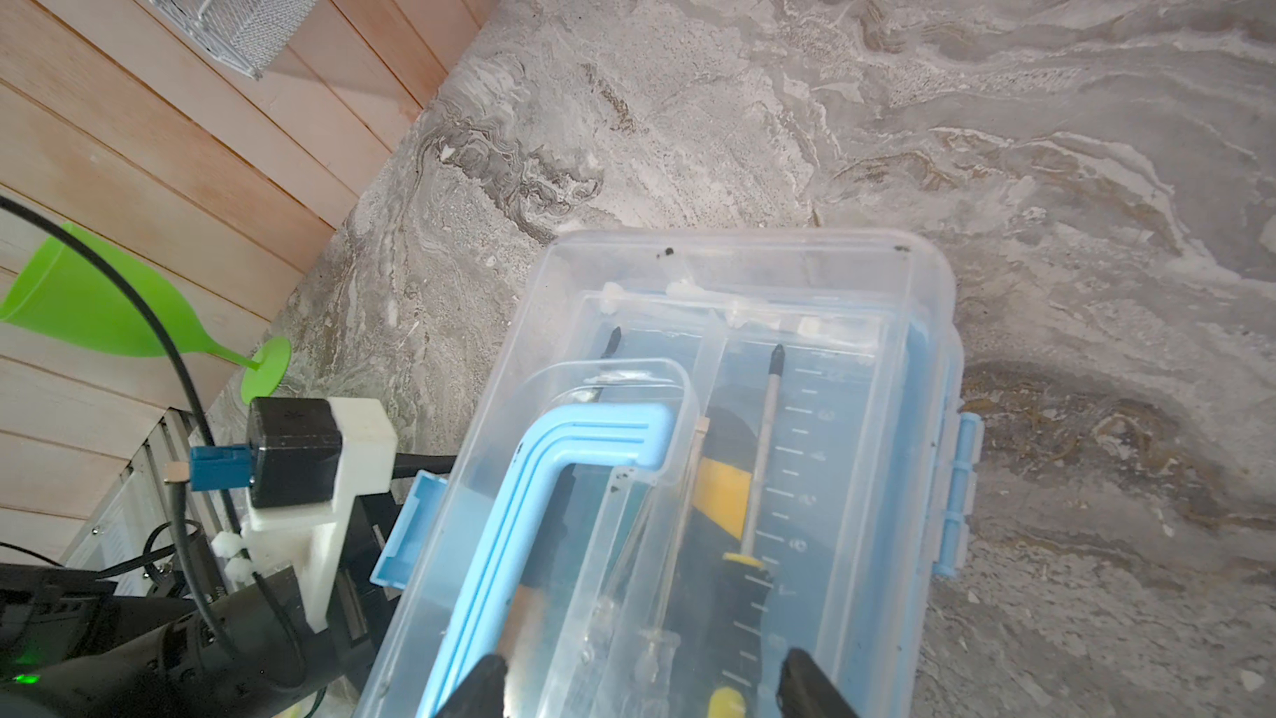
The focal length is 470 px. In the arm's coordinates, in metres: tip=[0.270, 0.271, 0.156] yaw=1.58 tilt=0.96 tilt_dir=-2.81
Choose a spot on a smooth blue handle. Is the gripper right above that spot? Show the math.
Smooth blue handle: at (509, 523)
Where the gripper would land: (766, 654)
Error right in the image ≈ -0.058 m
Error up in the image ≈ 0.040 m
Image right, in the arm's axes = (cos(yaw), sin(yaw)) = (cos(1.58), sin(1.58)) = (-0.009, 1.000)
Image up, in the arm's axes = (-sin(yaw), cos(yaw)) = (-1.000, -0.009)
Move = error right * image right + error up * image up = -0.058 * (-0.009, 1.000) + 0.040 * (-1.000, -0.009) = (-0.039, -0.058) m
Target = tip + move = (0.270, 0.271) + (-0.039, -0.058) = (0.231, 0.213) m
Length of the move = sqrt((-0.039)^2 + (-0.058)^2) = 0.070 m
Lined up (within 0.02 m)? 0.070 >= 0.02, so no
